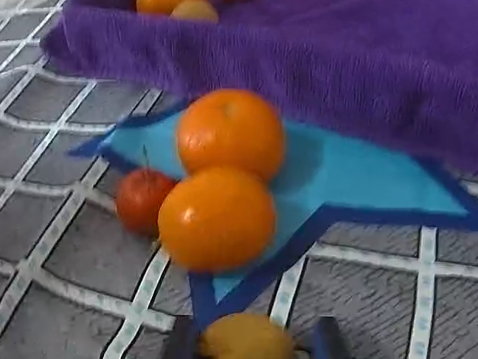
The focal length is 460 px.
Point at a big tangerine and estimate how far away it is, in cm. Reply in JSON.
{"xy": [231, 125], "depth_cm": 14.8}
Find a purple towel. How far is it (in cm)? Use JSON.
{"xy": [378, 32], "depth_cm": 22.4}
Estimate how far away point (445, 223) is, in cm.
14.8
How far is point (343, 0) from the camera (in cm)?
25.3
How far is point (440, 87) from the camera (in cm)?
14.6
